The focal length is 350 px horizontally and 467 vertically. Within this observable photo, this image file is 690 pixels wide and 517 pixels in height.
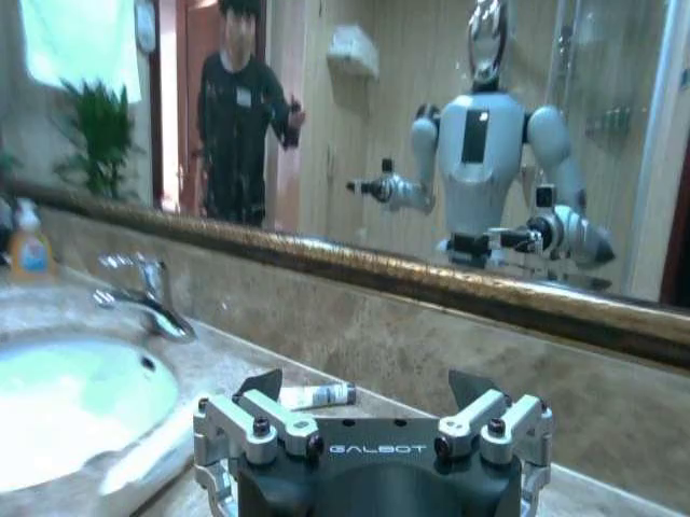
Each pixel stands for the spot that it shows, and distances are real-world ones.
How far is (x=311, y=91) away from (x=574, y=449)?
226.4 centimetres

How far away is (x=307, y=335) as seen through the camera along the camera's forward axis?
2.084 ft

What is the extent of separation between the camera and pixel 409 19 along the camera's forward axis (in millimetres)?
2940

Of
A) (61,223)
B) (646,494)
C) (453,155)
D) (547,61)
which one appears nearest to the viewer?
(646,494)

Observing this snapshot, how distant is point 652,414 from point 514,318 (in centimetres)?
16.5

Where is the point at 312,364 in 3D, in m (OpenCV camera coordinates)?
(-0.064, 0.134, 0.637)

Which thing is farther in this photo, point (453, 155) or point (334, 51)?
point (334, 51)

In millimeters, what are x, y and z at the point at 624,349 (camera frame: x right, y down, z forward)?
(333, 75, 417)

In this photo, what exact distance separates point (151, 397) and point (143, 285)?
202mm

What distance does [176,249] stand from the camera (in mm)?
791

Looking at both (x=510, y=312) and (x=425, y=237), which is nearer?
(x=510, y=312)

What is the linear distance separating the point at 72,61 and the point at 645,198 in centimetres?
248.5

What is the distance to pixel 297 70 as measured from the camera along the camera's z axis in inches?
89.91

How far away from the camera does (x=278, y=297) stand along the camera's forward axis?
660 millimetres

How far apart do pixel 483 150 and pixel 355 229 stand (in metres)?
1.99

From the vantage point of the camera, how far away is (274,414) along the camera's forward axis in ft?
0.45

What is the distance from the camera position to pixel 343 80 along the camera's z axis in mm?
2705

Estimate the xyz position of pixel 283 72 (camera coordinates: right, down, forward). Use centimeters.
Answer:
(-42.6, -95.9, 231.4)

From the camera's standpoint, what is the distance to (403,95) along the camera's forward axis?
3.00m

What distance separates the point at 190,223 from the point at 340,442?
2.254ft

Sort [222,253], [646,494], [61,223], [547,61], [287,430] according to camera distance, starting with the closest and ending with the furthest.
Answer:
[287,430] < [646,494] < [222,253] < [61,223] < [547,61]

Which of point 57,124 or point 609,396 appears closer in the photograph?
point 609,396

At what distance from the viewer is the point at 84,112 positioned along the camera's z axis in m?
1.22
